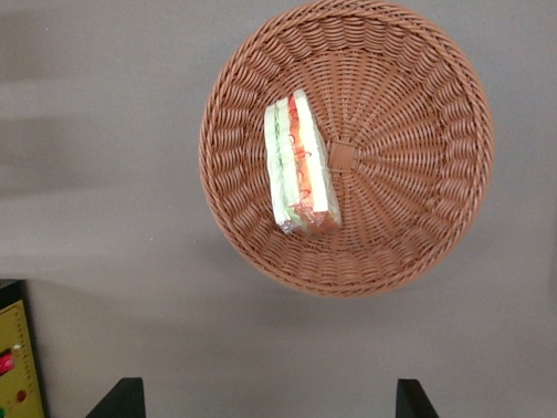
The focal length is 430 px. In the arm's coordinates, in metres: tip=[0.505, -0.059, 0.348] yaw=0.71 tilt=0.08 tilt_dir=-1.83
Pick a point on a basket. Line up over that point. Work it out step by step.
Basket: at (413, 122)
Spot straight below the gripper: (313, 232)
Offset right in the image ≈ 0.107 m
Offset up in the image ≈ 0.117 m
Image right, in the arm's axes = (cos(yaw), sin(yaw)) = (cos(0.71), sin(0.71)) = (0.758, 0.652)
Image up, in the arm's axes = (-sin(yaw), cos(yaw)) = (-0.652, 0.758)
Move = offset right × image right + offset up × image up = 0.107 × (0.758, 0.652) + 0.117 × (-0.652, 0.758) = (0.005, 0.158) m
New position = tip + move = (0.505, -0.059) + (0.005, 0.158) = (0.510, 0.099) m
Distance to move = √(0.005² + 0.158²) = 0.158 m
Lined up already (within 0.02 m)? 0.158 ≥ 0.02, so no
